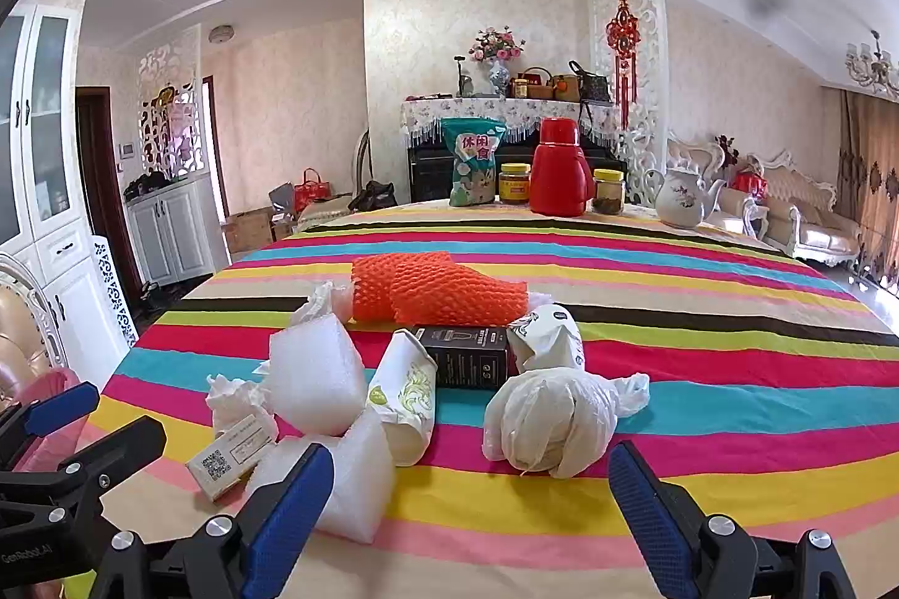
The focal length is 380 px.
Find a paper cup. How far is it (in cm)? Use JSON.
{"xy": [405, 397], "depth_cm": 25.2}
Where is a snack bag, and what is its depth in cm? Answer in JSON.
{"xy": [477, 162], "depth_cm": 86.3}
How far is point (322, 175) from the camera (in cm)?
361.2
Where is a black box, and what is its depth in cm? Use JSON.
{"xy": [464, 357], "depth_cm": 29.7}
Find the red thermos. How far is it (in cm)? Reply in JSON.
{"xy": [560, 168], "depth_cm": 77.3}
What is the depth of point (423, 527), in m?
0.201
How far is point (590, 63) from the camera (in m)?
2.341
